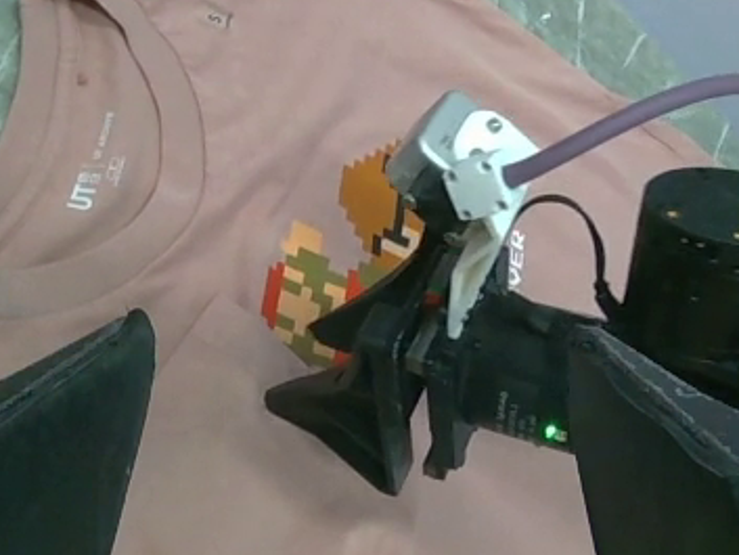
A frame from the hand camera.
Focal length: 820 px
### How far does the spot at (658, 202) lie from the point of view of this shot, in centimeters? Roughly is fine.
27 centimeters.

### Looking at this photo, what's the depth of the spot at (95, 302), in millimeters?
373 millimeters.

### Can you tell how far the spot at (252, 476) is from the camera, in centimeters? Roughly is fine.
41 centimeters.

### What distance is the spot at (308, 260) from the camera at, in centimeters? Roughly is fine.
46 centimeters.

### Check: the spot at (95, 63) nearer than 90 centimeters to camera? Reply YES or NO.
YES.

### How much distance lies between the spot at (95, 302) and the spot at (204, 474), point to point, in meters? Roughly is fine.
0.10 meters.

